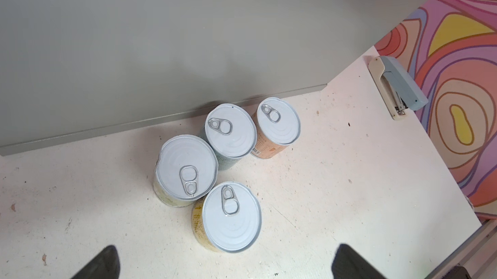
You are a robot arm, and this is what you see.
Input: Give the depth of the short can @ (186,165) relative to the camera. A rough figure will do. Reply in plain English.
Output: Looks like 11 inches.
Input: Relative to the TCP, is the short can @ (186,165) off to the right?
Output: No.
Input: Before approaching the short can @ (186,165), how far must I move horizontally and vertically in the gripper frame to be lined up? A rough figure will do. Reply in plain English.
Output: Move the gripper 2 inches to the left and 3 inches down.
